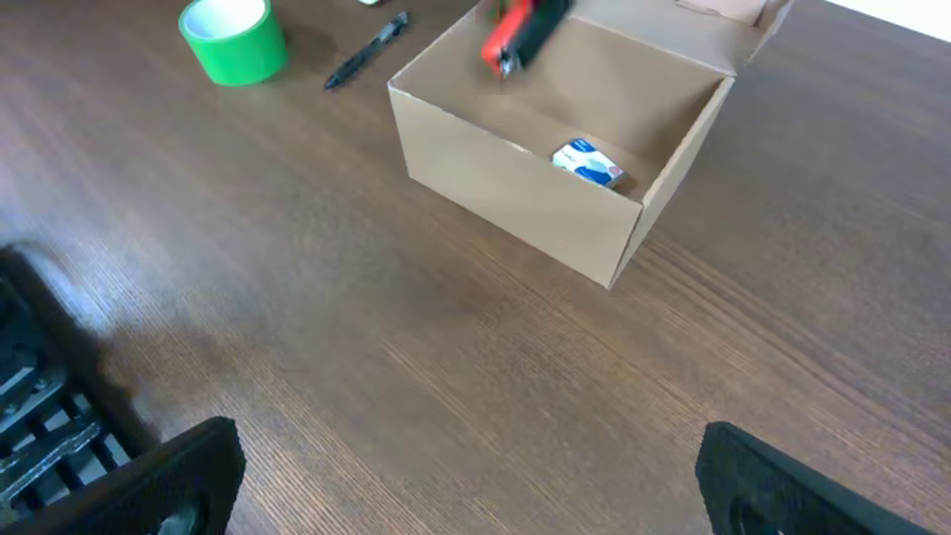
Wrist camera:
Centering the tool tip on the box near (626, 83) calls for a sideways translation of 118 millimetres right.
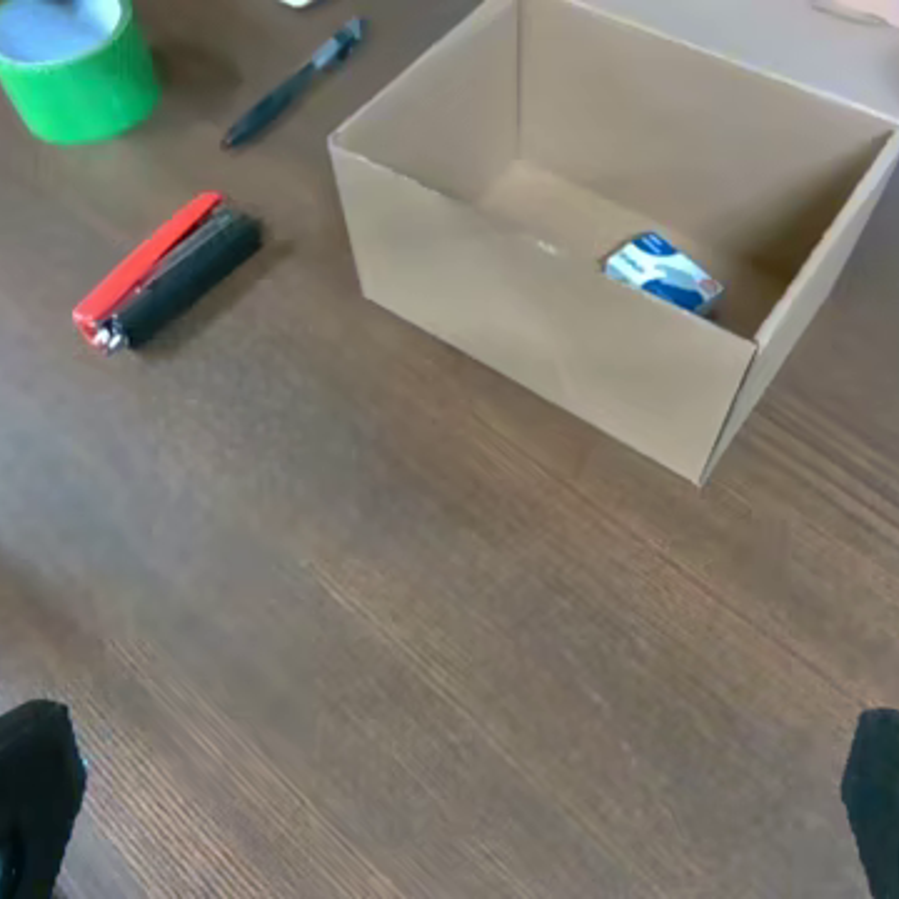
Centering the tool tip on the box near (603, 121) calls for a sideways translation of 67 millimetres right.
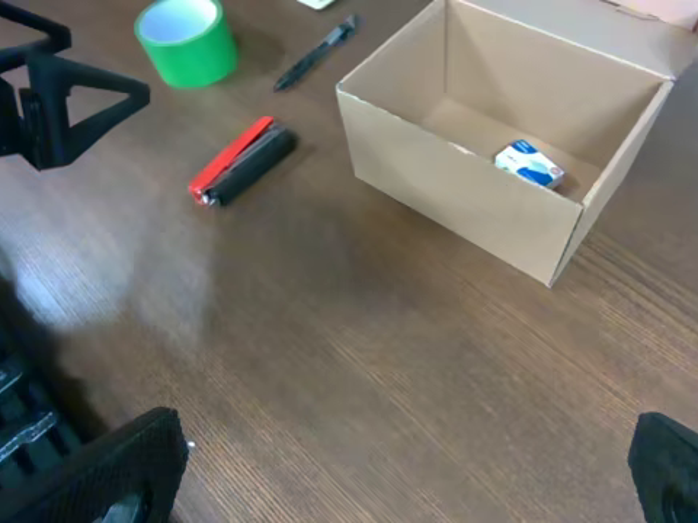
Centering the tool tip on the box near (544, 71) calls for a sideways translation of 106 millimetres right.
